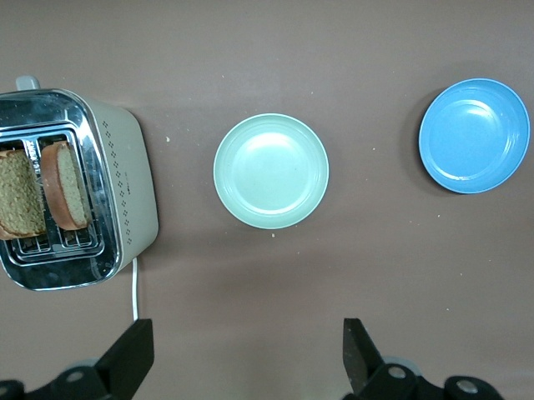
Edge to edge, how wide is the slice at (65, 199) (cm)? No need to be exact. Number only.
4
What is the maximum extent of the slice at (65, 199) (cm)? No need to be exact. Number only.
10
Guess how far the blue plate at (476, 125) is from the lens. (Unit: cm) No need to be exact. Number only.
57
